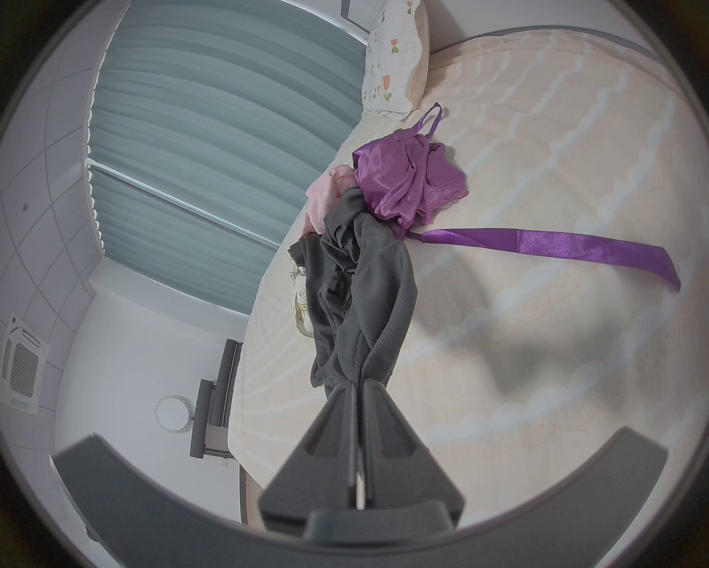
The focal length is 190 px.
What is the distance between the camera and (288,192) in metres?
1.47

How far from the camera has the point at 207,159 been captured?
1116mm

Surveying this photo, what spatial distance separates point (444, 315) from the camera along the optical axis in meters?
0.17

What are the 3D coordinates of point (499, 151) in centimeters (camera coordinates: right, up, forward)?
(16.8, 15.3, 15.8)

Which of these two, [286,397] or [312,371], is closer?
[312,371]

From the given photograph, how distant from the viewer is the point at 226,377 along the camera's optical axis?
6.777 feet

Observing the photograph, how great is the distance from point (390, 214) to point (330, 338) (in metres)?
0.20

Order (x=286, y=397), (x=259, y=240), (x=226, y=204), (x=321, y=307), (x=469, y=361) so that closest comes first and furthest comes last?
(x=469, y=361) → (x=321, y=307) → (x=286, y=397) → (x=226, y=204) → (x=259, y=240)

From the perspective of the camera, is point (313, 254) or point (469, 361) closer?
point (469, 361)

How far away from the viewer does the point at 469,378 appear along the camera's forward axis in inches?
4.98

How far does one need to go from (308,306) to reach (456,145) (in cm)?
35.3

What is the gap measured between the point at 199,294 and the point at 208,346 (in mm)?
770

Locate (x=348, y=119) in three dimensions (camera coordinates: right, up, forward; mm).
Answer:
(-35, 1156, 1089)

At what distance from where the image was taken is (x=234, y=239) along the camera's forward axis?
1747 mm

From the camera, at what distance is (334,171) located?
299 mm

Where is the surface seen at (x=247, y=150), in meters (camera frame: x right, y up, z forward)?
(-0.801, 1.011, 1.149)

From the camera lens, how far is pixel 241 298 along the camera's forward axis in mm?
2506

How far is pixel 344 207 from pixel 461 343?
0.767 ft

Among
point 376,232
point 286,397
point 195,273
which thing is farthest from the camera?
point 195,273

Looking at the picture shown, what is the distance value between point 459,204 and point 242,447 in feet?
3.51

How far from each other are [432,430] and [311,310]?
25.5 cm

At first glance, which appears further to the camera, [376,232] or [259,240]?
[259,240]

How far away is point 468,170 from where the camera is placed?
19.3 cm
